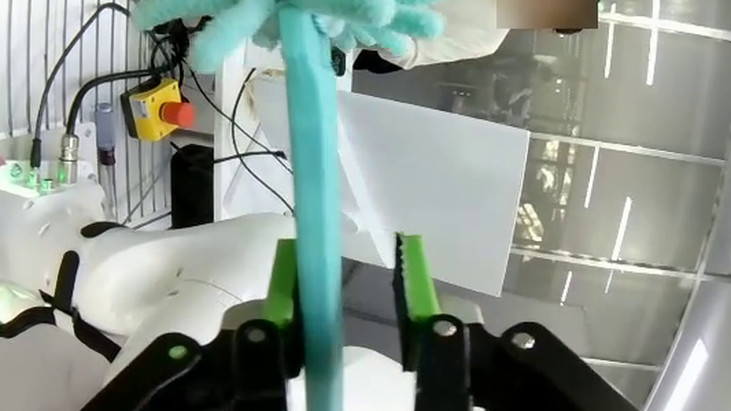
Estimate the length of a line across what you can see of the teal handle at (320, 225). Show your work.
Physical size ~ 1.0 cm
Endpoints: (296, 227), (340, 224)
Size in the image = sqrt((340 - 296)**2 + (227 - 224)**2) = 44 px
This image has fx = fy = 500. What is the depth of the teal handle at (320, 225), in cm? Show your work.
Depth = focal length * physical size / size in the image = 500 * 1.0 / 44 = 11.4 cm
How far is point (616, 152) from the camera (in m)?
2.137
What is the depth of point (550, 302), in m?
2.383
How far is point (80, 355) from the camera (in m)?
1.392
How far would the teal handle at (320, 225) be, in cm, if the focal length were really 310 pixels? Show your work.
Depth = focal length * physical size / size in the image = 310 * 1.0 / 44 = 7.0 cm
